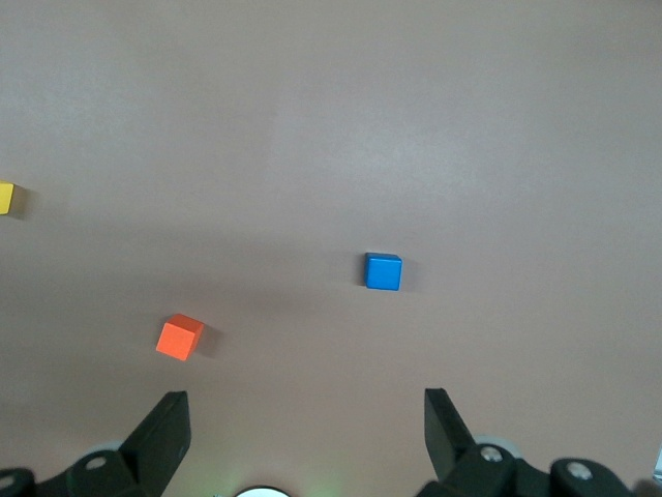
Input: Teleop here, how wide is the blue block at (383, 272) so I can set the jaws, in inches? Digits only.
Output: 2.2
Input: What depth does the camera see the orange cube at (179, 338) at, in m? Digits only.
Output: 0.620
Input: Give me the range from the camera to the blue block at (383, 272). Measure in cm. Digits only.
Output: 60.6
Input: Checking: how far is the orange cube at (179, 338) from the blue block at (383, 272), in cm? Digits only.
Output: 33.1
